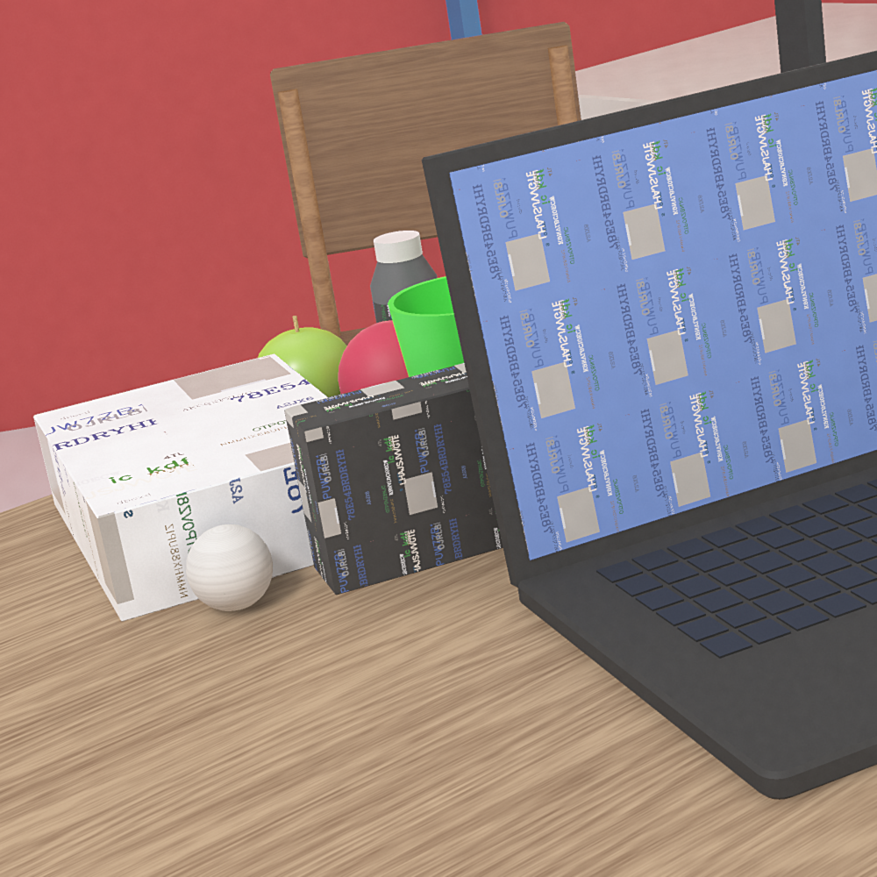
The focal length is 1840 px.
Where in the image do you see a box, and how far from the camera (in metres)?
[178, 476], 0.939 metres

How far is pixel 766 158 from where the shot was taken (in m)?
0.887

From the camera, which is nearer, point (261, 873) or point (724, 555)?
point (261, 873)

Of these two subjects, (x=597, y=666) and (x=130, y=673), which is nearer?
(x=597, y=666)

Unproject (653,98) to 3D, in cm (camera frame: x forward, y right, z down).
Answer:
(299.7, 35.1, -55.3)

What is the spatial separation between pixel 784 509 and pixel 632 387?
0.323ft

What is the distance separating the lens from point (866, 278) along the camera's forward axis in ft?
3.002

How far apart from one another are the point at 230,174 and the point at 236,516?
3.012 metres

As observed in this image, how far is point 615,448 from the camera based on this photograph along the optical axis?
2.874 ft

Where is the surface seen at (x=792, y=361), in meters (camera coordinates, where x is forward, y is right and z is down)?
(0.906, 0.174, -0.038)

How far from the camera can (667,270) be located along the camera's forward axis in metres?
0.875

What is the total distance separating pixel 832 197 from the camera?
2.961 feet

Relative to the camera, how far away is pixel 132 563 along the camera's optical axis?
0.915 meters

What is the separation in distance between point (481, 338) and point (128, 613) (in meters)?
0.233

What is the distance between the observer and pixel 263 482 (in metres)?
0.929

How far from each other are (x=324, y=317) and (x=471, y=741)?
6.333 feet

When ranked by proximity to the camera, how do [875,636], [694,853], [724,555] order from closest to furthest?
[694,853] < [875,636] < [724,555]

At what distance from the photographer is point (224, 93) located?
3.805 m
